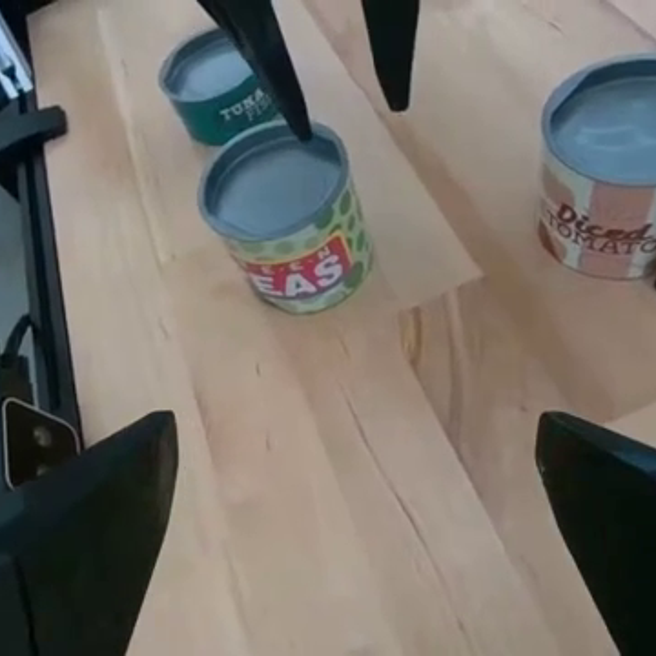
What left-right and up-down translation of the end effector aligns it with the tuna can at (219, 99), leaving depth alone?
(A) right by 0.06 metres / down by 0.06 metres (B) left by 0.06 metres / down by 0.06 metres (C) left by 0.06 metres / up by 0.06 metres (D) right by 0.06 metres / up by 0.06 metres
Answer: C
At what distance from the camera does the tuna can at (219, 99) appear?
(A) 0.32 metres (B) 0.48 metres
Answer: A
